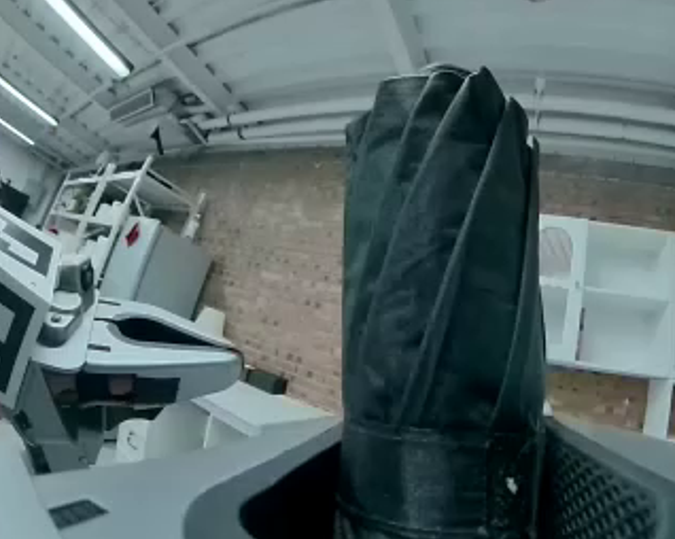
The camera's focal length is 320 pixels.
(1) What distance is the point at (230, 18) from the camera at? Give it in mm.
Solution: 1963
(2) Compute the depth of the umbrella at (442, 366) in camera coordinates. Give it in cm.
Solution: 7.4
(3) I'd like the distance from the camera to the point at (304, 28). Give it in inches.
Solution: 72.9
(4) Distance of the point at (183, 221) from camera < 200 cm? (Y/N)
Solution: N
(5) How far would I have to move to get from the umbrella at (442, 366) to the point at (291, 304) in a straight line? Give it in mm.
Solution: 2097
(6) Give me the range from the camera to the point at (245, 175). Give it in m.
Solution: 2.891
